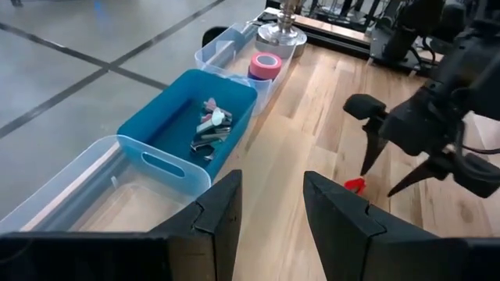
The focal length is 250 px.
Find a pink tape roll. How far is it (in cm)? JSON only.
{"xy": [264, 69], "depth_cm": 49.2}
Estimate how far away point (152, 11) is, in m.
2.847
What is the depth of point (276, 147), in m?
0.427
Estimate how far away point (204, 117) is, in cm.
42.0
